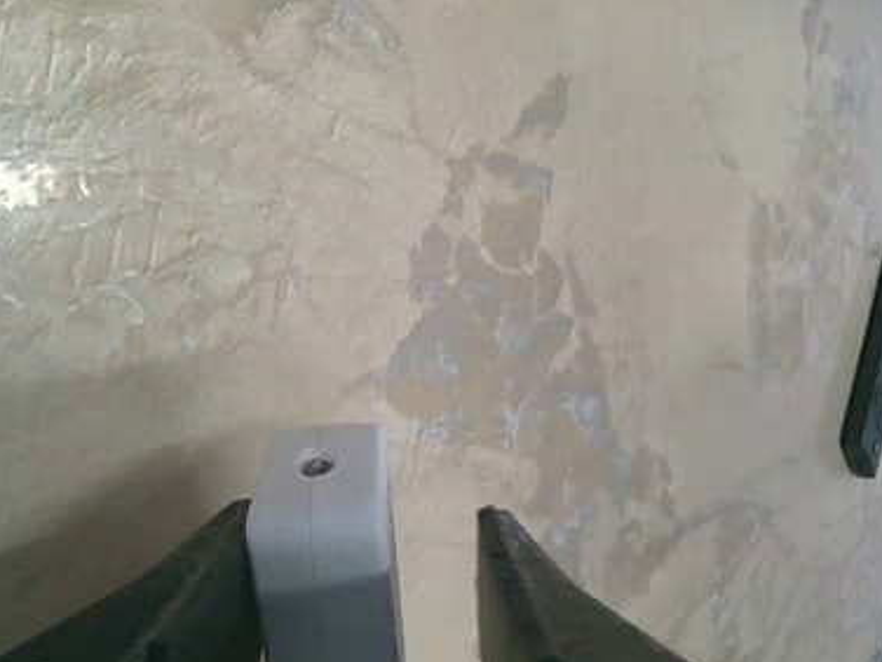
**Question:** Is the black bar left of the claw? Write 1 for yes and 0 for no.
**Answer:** 0

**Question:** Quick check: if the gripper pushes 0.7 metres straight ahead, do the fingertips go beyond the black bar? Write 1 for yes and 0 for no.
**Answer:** 1

